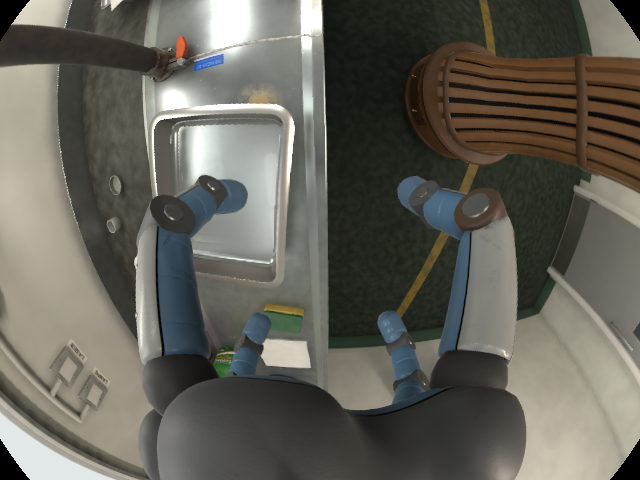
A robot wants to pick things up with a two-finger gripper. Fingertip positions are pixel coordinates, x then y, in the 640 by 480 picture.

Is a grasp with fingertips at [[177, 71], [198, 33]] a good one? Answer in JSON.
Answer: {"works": false, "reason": "blocked"}

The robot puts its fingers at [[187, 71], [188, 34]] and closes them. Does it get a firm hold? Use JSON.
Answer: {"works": true}

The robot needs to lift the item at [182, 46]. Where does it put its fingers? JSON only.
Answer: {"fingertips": [[187, 33], [187, 72]]}

